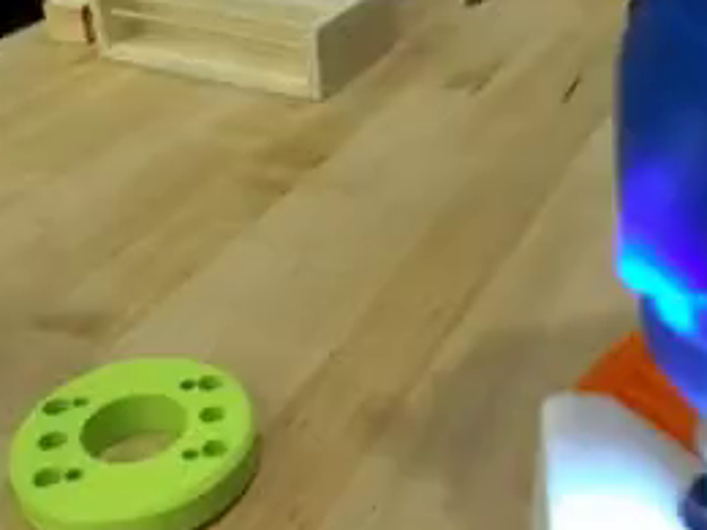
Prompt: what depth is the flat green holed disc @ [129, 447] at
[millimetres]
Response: 403 mm.

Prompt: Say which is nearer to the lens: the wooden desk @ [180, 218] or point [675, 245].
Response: Point [675, 245].

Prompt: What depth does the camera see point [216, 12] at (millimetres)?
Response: 704 mm.

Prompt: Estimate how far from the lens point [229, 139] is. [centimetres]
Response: 62.9 cm.

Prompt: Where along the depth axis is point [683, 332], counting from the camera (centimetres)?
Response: 9.6 cm.

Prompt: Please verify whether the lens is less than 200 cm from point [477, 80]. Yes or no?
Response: Yes.

